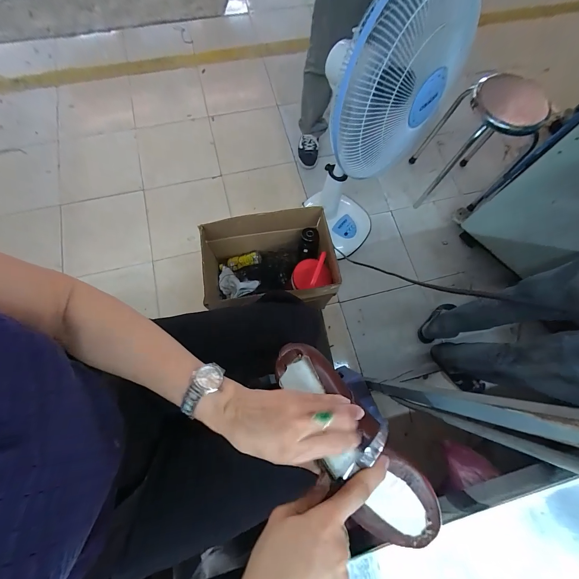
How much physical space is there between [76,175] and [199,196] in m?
0.61

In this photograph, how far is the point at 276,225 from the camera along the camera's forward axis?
105.8cm

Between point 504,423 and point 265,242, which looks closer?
point 504,423

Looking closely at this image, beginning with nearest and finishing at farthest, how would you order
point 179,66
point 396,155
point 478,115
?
point 396,155
point 478,115
point 179,66

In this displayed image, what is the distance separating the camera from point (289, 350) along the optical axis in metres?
0.32

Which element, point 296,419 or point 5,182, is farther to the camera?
point 5,182

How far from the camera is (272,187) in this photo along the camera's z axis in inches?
57.66

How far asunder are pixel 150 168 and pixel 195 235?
514mm

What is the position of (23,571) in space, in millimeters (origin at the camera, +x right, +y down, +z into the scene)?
(-137, 145, 141)

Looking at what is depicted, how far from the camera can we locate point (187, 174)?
4.787 feet

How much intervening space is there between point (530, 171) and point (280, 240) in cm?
92.7

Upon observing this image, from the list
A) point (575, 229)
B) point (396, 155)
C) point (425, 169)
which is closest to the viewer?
point (396, 155)

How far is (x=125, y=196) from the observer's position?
141.8cm

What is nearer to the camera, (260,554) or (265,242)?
(260,554)

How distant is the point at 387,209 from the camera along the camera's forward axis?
1.41 meters

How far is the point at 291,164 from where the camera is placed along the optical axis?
1.48 metres

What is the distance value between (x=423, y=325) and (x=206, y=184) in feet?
4.18

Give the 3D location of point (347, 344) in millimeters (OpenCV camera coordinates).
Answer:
(263, 247, 1230)

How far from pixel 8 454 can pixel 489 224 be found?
59.35 inches

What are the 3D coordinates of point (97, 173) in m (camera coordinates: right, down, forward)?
(-0.990, -0.598, 1.413)

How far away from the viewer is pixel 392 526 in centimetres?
28.4

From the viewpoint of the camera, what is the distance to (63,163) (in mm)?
1380

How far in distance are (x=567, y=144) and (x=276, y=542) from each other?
1213mm
